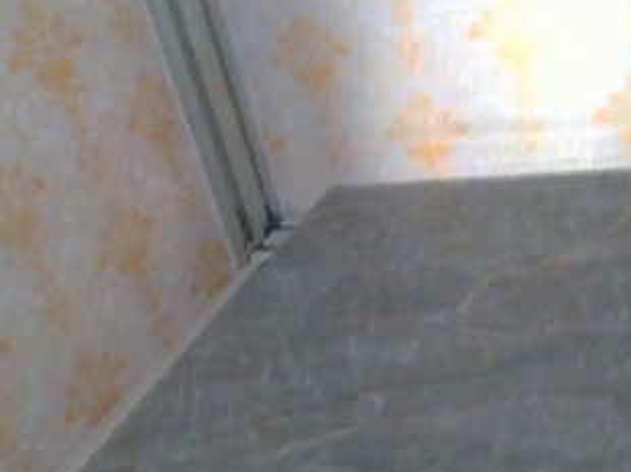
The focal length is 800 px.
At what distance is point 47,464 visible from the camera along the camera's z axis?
44.5cm

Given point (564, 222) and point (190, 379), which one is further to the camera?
point (564, 222)

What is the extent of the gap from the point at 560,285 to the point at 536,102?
0.157 metres

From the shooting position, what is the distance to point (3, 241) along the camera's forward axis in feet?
1.416

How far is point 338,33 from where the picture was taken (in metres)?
0.546

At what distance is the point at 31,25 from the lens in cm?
46.0

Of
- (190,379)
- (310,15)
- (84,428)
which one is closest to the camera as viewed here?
(190,379)

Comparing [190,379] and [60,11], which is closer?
[190,379]

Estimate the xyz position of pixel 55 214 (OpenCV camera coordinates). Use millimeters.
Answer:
(-145, -11, 466)

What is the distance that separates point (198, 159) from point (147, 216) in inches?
2.84

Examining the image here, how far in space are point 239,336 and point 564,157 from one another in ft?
0.803

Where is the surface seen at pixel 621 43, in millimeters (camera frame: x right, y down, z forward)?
(183, -115, 474)

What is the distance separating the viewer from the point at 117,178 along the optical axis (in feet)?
1.685

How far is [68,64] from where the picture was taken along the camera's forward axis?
1.584 feet

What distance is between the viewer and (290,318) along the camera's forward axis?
17.41 inches

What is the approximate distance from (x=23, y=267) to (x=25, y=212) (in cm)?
3.0

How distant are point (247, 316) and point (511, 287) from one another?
149 millimetres

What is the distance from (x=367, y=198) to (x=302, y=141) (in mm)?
69

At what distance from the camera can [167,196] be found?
0.556m

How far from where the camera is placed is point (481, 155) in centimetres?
54.3

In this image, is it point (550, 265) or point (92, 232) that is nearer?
point (550, 265)

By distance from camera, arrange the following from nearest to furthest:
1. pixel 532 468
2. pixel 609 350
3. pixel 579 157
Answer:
pixel 532 468 < pixel 609 350 < pixel 579 157

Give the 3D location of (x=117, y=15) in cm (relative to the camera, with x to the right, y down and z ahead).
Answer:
(-12.2, -13.6, 52.1)
